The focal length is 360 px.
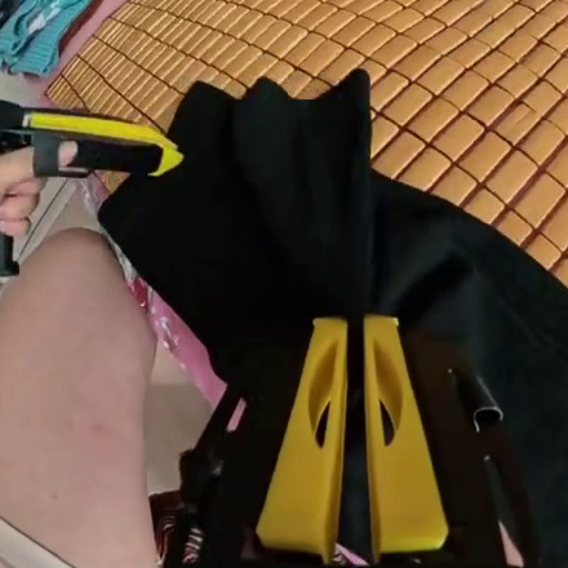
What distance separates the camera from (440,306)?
208mm

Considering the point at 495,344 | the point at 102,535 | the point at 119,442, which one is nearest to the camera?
the point at 495,344

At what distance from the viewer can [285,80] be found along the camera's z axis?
0.308 meters

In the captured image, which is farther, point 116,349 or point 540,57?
point 116,349

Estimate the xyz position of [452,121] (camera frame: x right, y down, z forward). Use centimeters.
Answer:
(12.6, -13.0, 24.7)

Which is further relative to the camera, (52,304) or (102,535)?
(52,304)

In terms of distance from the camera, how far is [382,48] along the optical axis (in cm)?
28.3

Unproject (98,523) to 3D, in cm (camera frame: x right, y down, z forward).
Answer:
(-16.8, 19.5, 25.0)

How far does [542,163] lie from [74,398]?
1.424 feet

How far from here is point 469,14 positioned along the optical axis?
26.3cm

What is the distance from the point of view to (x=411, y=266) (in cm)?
21.8

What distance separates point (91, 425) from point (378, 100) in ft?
1.223

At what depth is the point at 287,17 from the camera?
1.088 ft

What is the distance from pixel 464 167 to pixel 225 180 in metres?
0.185

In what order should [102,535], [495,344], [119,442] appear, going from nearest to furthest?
[495,344], [102,535], [119,442]

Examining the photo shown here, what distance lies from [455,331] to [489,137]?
15.5 cm

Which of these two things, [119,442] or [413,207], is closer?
[413,207]

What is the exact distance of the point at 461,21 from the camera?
10.40 inches

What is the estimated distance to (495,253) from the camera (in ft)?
0.684

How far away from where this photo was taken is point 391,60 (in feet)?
0.909

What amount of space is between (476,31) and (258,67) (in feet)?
0.684

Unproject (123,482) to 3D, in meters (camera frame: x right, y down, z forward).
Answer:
(-0.156, 0.175, 0.290)

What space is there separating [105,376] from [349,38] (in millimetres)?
393
